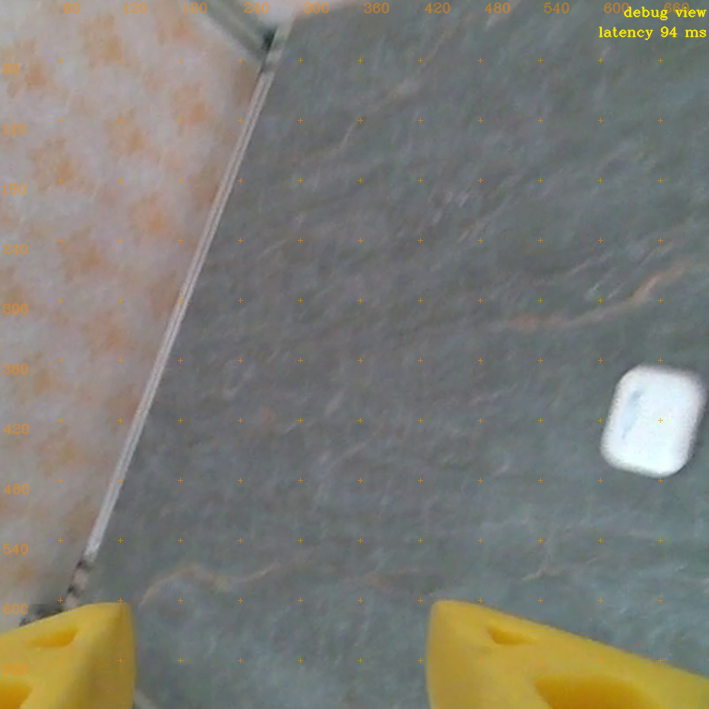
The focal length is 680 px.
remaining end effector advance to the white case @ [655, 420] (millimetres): 260
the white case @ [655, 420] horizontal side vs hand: right
